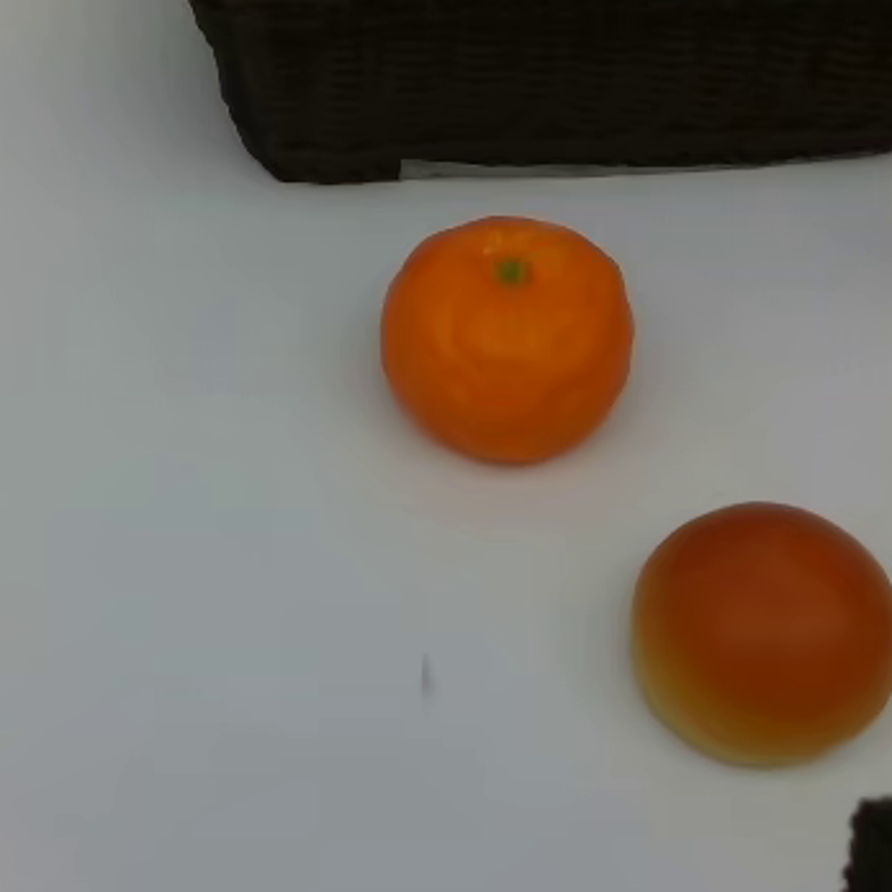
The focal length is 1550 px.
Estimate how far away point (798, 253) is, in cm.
48.9
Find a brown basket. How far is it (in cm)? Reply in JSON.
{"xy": [440, 6], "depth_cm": 44.0}
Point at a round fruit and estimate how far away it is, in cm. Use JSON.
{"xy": [505, 314], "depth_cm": 41.5}
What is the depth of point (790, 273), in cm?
48.3
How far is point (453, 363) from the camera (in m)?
0.415
